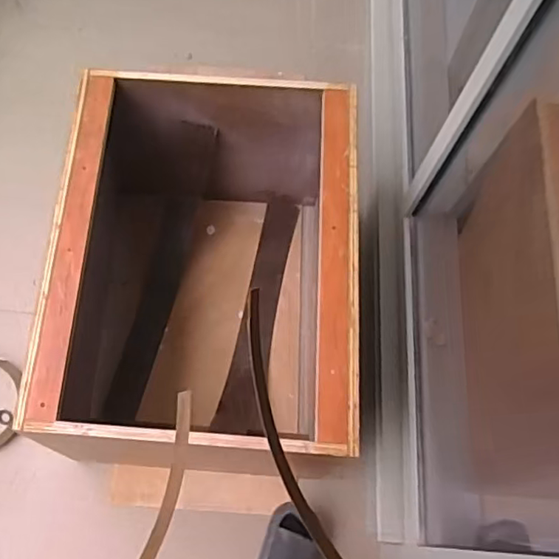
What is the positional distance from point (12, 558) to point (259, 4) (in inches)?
63.41

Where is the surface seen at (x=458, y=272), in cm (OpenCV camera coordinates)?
(35.8, -0.9, 121.1)

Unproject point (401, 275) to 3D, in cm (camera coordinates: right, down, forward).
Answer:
(25.3, -0.4, 124.4)

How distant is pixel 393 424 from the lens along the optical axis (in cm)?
113.7

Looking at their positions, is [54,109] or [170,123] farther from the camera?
[54,109]

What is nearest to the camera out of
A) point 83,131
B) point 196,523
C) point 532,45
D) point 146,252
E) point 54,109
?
point 532,45

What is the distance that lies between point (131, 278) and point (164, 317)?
0.397 feet

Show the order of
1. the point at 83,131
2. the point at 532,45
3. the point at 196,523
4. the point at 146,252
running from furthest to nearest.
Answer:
the point at 146,252, the point at 196,523, the point at 83,131, the point at 532,45

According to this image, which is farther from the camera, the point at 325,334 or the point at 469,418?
the point at 469,418

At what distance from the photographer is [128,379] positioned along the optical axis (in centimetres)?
126.7

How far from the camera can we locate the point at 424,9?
1.604 metres

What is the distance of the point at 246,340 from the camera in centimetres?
135.2

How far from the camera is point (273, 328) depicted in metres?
1.352

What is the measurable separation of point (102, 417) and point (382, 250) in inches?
28.84

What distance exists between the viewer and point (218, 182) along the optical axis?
1325 millimetres

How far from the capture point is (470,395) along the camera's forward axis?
111.1 cm

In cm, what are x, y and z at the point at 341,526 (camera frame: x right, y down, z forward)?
(13.2, 53.2, 119.3)

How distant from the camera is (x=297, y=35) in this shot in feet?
5.605

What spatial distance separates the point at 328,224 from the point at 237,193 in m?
0.418

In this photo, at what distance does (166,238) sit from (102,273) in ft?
0.553

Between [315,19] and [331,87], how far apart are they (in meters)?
0.717

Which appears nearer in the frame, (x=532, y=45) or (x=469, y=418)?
(x=532, y=45)

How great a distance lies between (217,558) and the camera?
114.2 cm
